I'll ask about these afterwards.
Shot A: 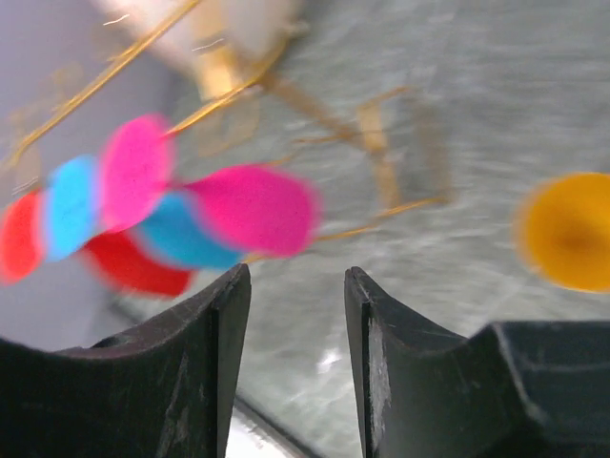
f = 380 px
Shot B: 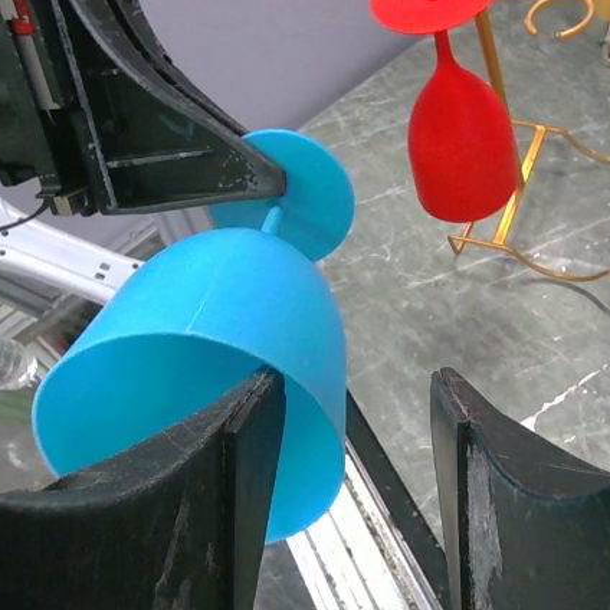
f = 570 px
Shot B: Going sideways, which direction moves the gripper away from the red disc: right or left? left
